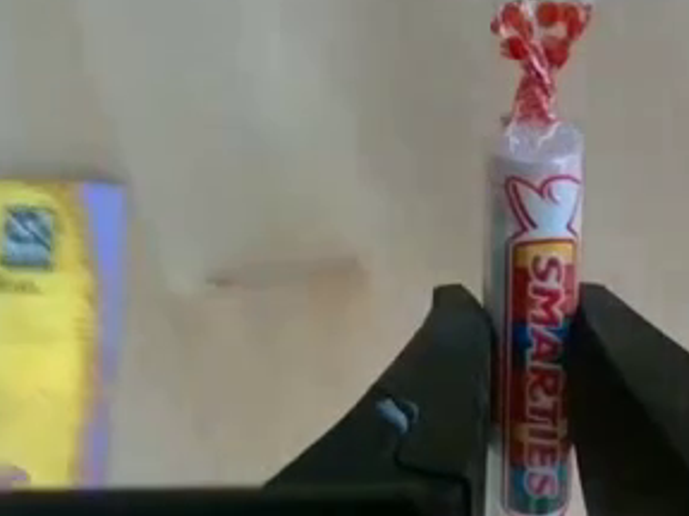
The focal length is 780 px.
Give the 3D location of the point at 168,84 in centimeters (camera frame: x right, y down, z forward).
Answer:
(-3.4, -3.5, 16.0)

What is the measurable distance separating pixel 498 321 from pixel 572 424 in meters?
0.017

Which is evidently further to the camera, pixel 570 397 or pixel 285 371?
pixel 285 371

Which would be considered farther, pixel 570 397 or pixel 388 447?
pixel 570 397

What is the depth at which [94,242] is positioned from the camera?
0.167 meters

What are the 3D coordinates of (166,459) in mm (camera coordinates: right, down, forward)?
(-37, 43, 179)

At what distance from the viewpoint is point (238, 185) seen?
163 mm

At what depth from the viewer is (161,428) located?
17.7cm

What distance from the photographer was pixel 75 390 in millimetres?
168

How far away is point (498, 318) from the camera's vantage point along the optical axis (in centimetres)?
9.4

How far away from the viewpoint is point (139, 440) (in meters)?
0.179

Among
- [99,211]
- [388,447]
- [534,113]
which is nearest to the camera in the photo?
[388,447]

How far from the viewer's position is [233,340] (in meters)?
0.170

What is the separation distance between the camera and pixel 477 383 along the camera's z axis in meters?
0.077

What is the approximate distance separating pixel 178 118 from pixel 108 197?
0.071 ft

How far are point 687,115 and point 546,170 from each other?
7.5 cm

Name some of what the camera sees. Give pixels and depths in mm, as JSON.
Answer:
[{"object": "thin red-and-white candy stick", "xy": [529, 381], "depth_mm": 94}]

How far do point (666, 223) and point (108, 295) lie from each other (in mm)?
116
